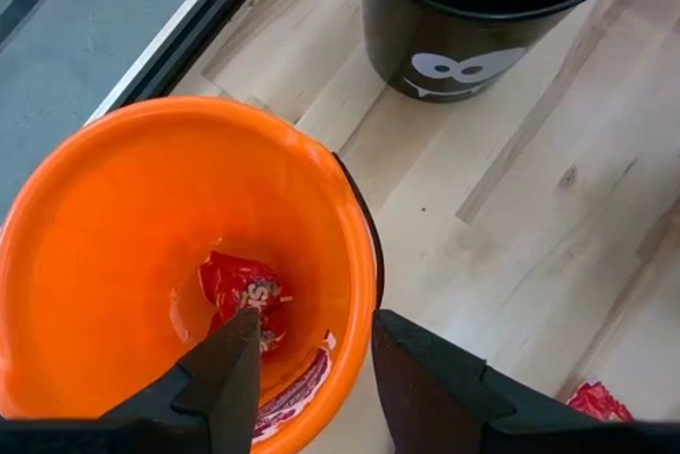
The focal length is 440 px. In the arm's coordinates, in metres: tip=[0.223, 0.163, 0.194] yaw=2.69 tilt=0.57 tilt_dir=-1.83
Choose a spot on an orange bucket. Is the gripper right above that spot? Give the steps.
Orange bucket: pixel (82, 205)
Spot straight below the gripper: (325, 334)
Gap right in the image ≈ -0.120 m
Gap up in the image ≈ 0.064 m
Image right, in the arm's axes = (cos(yaw), sin(yaw)) = (cos(2.69), sin(2.69)) = (-0.900, 0.436)
Image up, in the arm's axes = (-sin(yaw), cos(yaw)) = (-0.436, -0.900)
Move = gap right × image right + gap up × image up = -0.120 × (-0.900, 0.436) + 0.064 × (-0.436, -0.900) = (0.080, -0.110) m
Goal = tip + move = (0.223, 0.163) + (0.080, -0.110) = (0.303, 0.053) m
Length of the move = √(0.080² + (-0.110)²) = 0.136 m
Lined up (within 0.02 m)? 0.136 ≥ 0.02, so no
